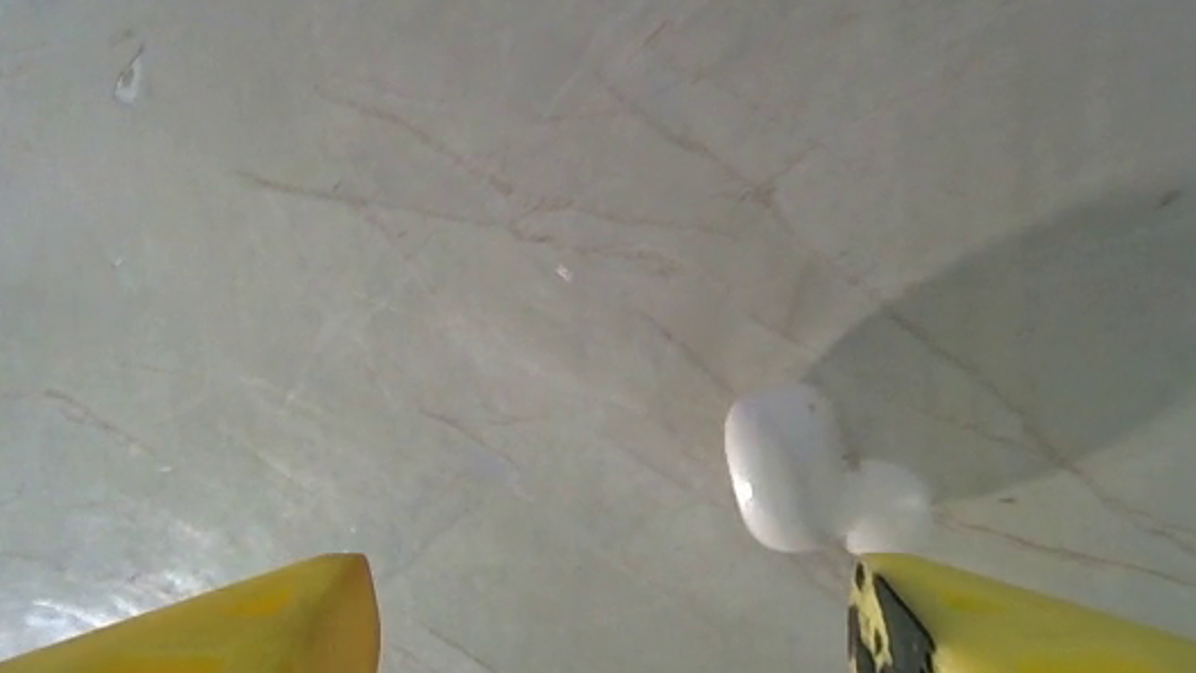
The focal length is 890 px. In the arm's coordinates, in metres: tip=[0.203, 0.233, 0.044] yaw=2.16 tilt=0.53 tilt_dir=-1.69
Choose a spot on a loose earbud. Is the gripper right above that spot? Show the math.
Loose earbud: pixel (787, 470)
Where the gripper would land: (714, 482)
Offset right in the image ≈ 0.011 m
Offset up in the image ≈ 0.004 m
Image right, in the arm's axes = (cos(yaw), sin(yaw)) = (cos(2.16), sin(2.16)) = (-0.556, 0.831)
Image up, in the arm's axes = (-sin(yaw), cos(yaw)) = (-0.831, -0.556)
Move = offset right · image right + offset up · image up = 0.011 · (-0.556, 0.831) + 0.004 · (-0.831, -0.556) = (-0.009, 0.007) m
New position = tip + move = (0.203, 0.233) + (-0.009, 0.007) = (0.194, 0.240) m
Distance to move = √((-0.009)² + 0.007²) = 0.011 m
Lined up (within 0.02 m)? 0.011 < 0.02, so yes
